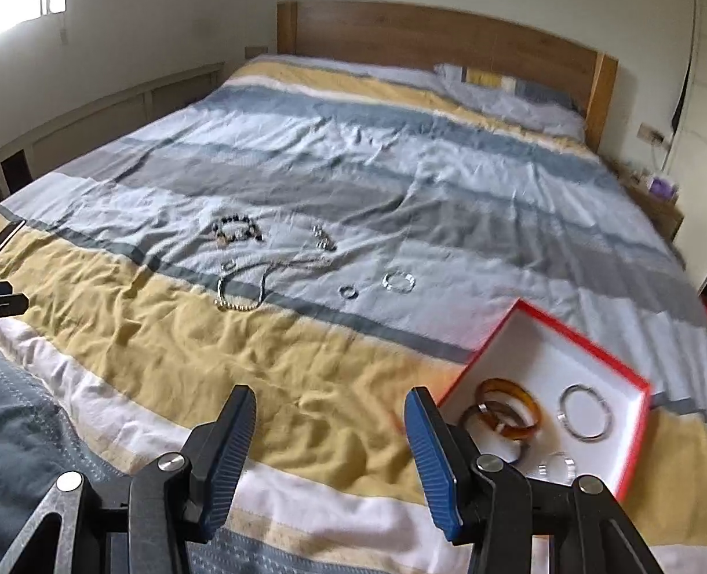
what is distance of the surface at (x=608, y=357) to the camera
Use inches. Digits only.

12.8

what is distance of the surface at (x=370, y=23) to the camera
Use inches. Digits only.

58.9

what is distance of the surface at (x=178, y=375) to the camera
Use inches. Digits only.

12.2

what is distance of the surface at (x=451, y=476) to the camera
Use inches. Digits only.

2.8

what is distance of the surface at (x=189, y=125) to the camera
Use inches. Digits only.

36.8

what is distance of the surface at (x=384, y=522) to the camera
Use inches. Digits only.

9.0

